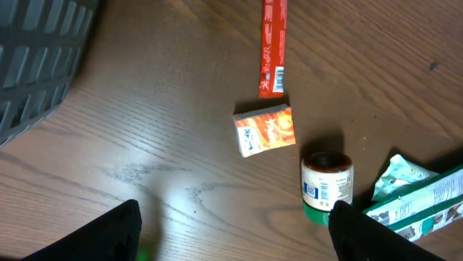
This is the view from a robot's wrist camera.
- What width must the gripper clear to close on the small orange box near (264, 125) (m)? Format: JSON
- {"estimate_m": 0.071}
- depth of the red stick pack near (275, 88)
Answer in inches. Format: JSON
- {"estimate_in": 12.0}
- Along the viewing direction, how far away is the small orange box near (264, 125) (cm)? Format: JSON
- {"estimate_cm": 29.3}
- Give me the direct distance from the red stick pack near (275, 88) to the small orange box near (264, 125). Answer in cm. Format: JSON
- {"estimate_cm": 5.3}
